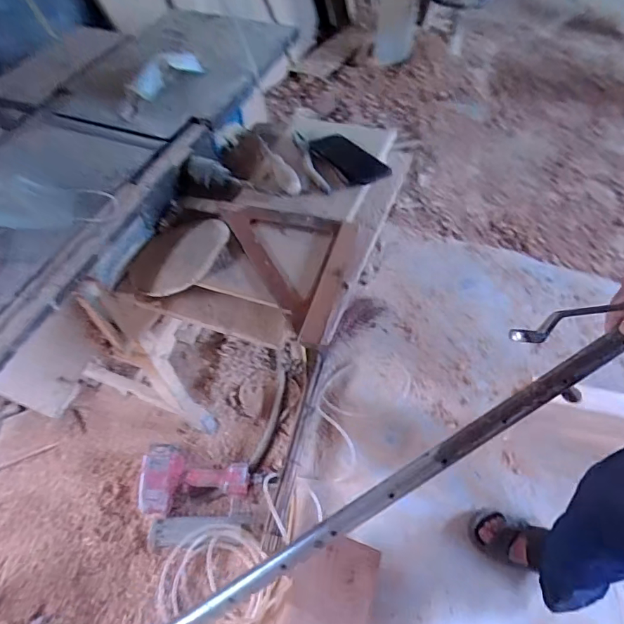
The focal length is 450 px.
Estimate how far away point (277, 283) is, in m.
0.661
